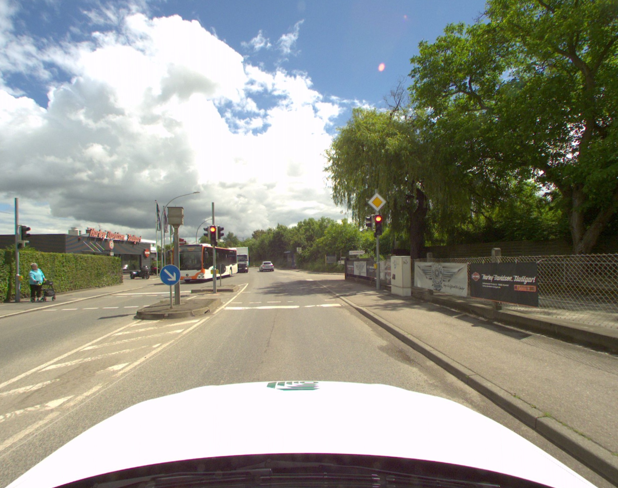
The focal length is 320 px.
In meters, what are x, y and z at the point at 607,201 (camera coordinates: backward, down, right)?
(-14.44, -1.72, 12.54)

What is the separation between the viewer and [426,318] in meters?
7.24

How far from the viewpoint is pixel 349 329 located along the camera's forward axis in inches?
267

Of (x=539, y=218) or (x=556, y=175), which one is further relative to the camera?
(x=539, y=218)

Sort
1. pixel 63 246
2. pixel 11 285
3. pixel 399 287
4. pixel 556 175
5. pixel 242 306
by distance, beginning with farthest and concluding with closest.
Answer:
pixel 63 246 > pixel 556 175 > pixel 11 285 > pixel 399 287 > pixel 242 306

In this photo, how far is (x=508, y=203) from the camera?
2379cm

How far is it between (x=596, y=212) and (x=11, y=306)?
83.6 ft

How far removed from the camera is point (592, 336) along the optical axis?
15.7ft

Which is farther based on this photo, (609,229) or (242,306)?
(609,229)

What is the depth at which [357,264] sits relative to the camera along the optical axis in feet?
61.9

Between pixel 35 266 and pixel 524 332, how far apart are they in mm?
16426

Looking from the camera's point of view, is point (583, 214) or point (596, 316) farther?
point (583, 214)

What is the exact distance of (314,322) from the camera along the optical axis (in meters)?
7.68

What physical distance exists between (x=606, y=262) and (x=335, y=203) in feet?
45.2

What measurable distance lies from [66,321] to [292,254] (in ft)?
161

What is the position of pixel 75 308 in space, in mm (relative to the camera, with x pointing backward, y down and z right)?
(-10786, 2304, -8449)

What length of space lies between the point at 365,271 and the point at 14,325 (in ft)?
46.1

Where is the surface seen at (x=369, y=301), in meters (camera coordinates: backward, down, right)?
(-10.27, 1.85, 1.90)

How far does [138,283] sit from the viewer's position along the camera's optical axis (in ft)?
80.6

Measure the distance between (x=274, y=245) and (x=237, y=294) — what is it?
5275 cm

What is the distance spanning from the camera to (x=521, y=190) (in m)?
22.2

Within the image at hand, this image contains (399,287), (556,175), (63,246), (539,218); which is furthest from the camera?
(63,246)

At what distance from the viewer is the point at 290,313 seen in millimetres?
9100
